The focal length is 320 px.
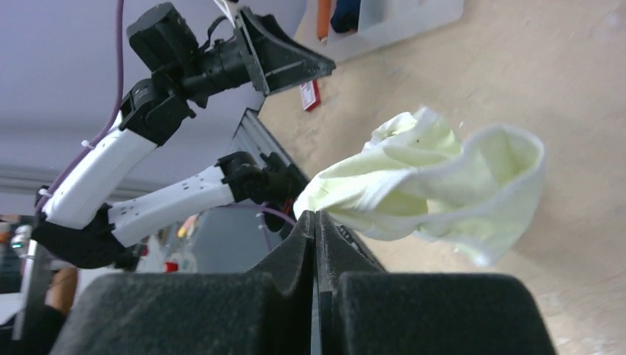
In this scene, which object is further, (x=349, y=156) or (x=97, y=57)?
(x=97, y=57)

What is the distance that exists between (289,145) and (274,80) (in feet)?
1.076

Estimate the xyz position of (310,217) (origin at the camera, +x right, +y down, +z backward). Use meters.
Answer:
(-0.003, 0.014, -0.128)

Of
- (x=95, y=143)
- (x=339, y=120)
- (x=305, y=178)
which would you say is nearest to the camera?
(x=95, y=143)

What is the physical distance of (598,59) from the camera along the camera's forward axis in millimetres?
326

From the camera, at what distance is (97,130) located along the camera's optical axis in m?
0.698

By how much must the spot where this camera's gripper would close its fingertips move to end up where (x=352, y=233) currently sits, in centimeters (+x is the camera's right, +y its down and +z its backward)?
(5.8, 7.0, -39.5)

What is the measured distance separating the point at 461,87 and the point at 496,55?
0.180 feet

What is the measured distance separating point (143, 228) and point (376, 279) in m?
0.570

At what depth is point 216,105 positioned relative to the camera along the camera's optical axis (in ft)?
2.663

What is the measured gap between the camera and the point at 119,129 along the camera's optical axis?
1.373 ft

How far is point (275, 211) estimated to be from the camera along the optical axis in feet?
2.088

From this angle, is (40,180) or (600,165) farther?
(40,180)

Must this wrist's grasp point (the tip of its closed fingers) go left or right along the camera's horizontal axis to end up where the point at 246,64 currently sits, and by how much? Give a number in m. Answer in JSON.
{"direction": "left", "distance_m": 0.083}

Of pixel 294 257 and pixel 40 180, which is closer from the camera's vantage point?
pixel 294 257

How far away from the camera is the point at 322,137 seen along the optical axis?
630mm

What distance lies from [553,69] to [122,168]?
1.822 ft

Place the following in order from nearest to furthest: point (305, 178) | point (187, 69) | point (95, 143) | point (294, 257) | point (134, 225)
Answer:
point (294, 257)
point (187, 69)
point (95, 143)
point (134, 225)
point (305, 178)

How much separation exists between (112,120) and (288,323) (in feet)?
1.595

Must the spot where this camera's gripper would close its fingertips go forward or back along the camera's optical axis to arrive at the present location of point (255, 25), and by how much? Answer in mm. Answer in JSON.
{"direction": "forward", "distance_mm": 206}

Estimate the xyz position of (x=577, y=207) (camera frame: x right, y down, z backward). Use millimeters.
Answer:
(264, 25, -324)

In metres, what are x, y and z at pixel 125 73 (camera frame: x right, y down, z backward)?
(-0.403, -0.228, -0.662)

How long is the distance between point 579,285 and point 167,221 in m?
0.562

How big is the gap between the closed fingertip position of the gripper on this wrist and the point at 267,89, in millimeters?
269

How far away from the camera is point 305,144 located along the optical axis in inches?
26.17

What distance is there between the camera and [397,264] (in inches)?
18.56

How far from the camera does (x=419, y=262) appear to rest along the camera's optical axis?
1.464 ft
